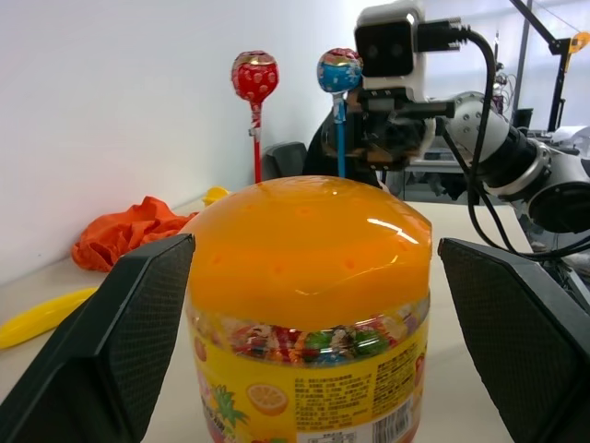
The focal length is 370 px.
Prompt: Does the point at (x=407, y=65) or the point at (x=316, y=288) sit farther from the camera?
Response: point at (x=407, y=65)

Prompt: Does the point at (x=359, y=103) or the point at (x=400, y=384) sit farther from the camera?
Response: point at (x=359, y=103)

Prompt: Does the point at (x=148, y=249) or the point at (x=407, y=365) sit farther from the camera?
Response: point at (x=407, y=365)

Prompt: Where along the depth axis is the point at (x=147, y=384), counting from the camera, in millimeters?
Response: 70

